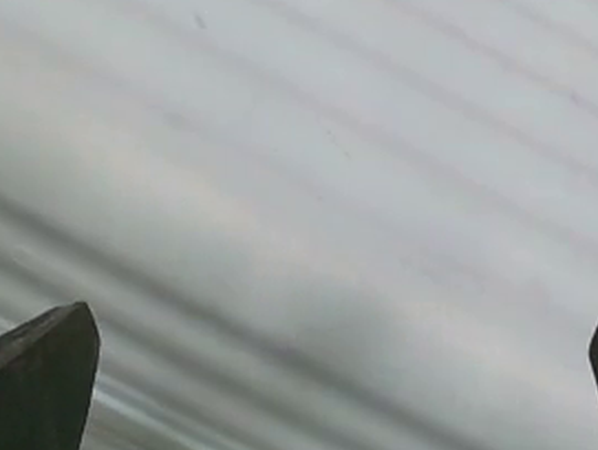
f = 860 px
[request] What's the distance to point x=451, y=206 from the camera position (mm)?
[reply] approx. 254 mm
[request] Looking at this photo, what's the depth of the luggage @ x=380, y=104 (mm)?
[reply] approx. 266 mm
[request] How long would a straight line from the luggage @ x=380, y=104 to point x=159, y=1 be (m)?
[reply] approx. 0.074 m
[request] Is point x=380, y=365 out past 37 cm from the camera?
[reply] nope
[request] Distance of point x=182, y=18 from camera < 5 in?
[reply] nope
